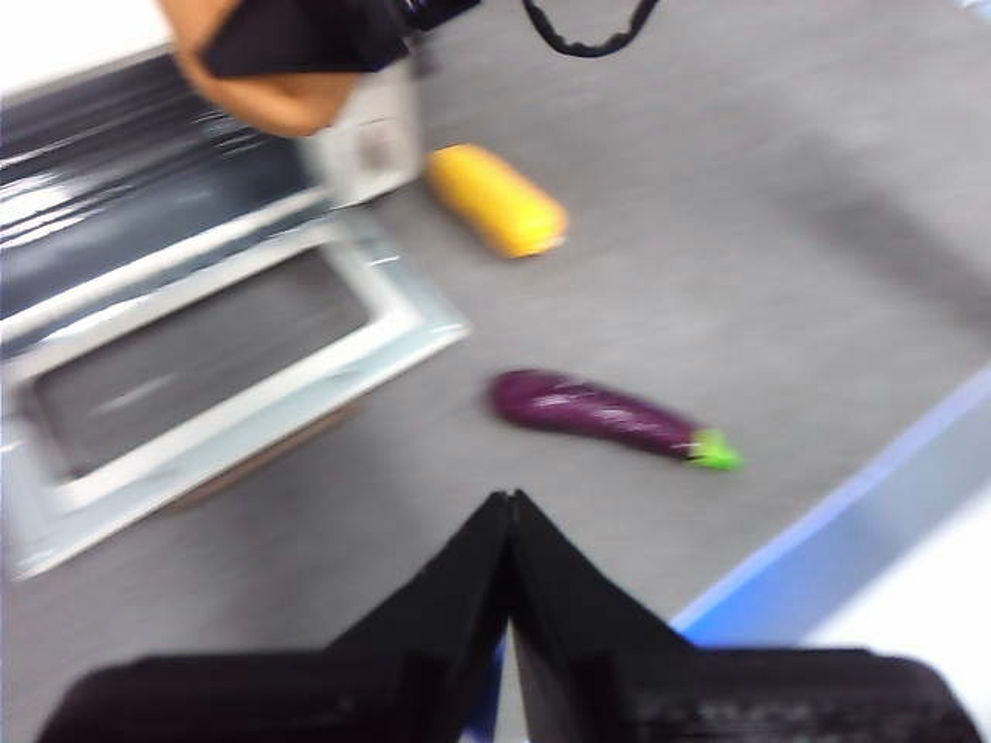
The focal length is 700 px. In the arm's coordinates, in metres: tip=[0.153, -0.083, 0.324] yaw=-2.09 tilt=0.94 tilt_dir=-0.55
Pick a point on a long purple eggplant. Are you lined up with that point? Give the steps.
Long purple eggplant: at (604, 418)
Going straight down, the gripper lands at: (488, 742)
Error right in the picture ~ 0.076 m
Error up in the picture ~ 0.187 m
Picture right, in the arm's axes = (cos(yaw), sin(yaw)) = (cos(-2.09), sin(-2.09)) = (-0.496, -0.868)
Picture up, in the arm's axes = (-sin(yaw), cos(yaw)) = (0.868, -0.496)
Move = error right * picture right + error up * picture up = 0.076 * (-0.496, -0.868) + 0.187 * (0.868, -0.496) = (0.125, -0.159) m
Goal = tip + move = (0.153, -0.083) + (0.125, -0.159) = (0.278, -0.242) m
Distance to move = sqrt(0.125**2 + (-0.159)**2) = 0.202 m
Lined up (within 0.02 m)? 0.202 >= 0.02, so no
